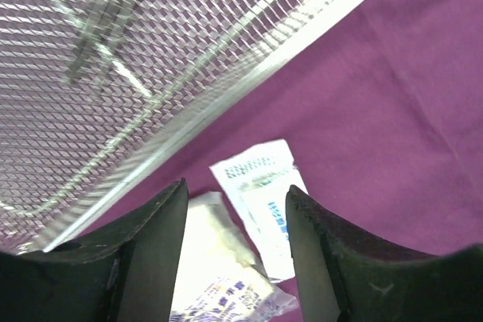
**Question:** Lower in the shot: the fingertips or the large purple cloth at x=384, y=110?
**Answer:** the fingertips

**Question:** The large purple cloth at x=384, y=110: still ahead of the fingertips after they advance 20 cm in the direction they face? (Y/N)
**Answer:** N

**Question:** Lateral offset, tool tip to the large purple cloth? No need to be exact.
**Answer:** right 11 cm

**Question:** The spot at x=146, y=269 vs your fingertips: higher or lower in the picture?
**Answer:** lower

